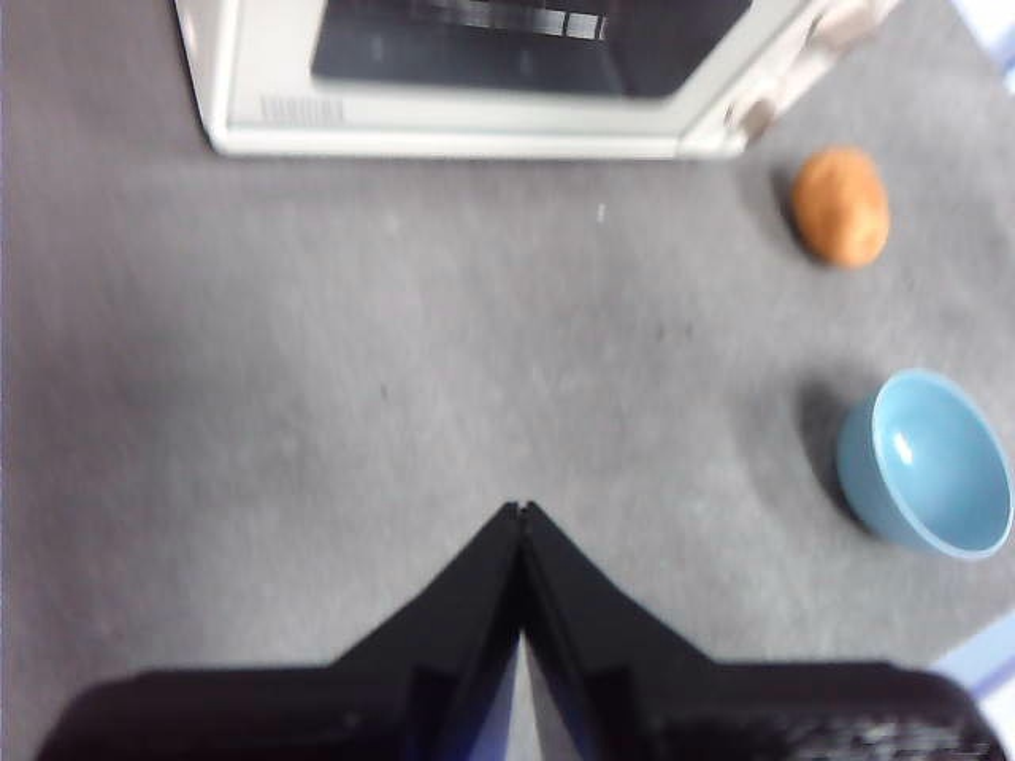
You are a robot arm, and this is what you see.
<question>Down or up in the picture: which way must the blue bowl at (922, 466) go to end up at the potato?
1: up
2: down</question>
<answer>1</answer>
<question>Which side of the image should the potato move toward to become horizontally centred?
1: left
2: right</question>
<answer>1</answer>
